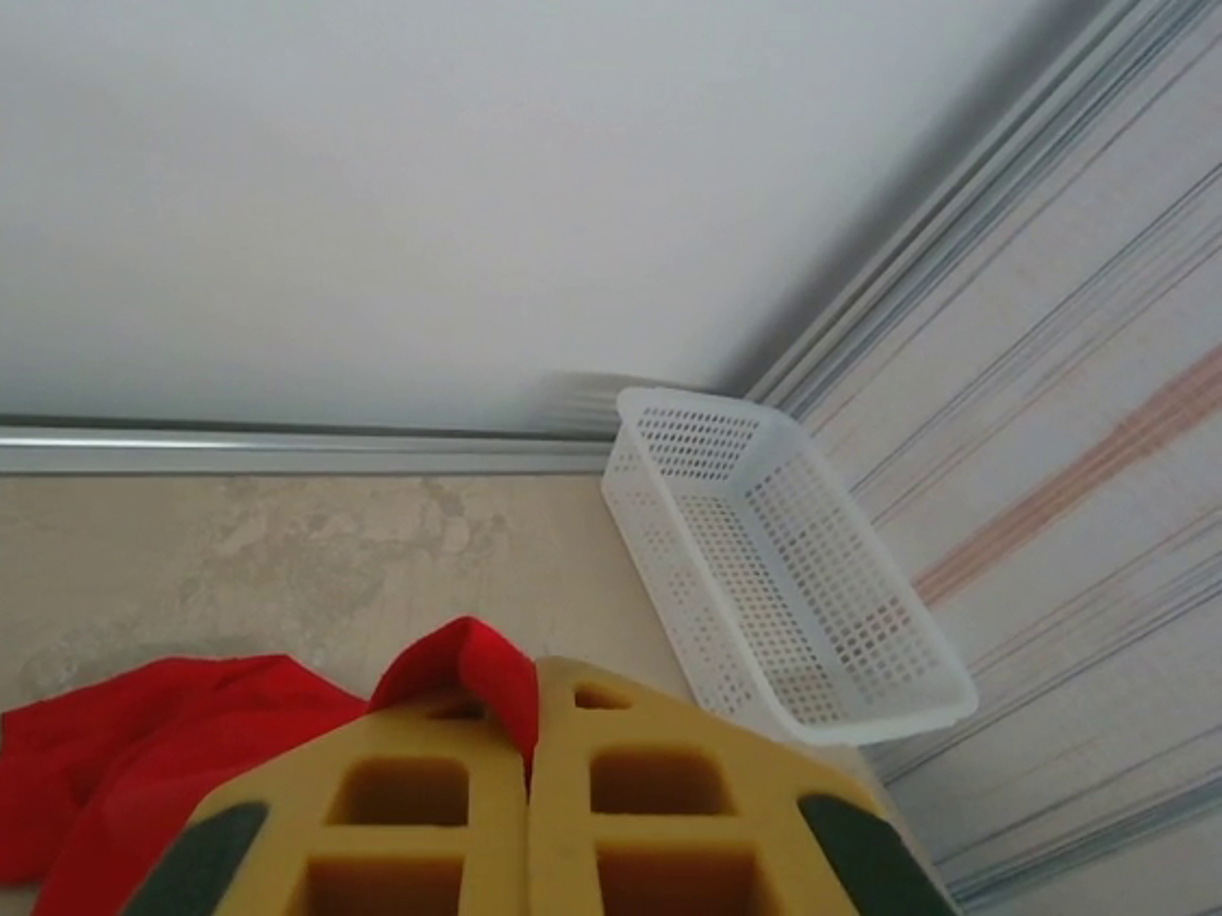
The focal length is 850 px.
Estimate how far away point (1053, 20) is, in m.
0.743
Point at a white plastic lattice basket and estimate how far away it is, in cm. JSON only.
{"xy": [804, 639], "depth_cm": 83.0}
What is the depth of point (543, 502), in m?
0.795
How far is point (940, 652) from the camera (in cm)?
75.3
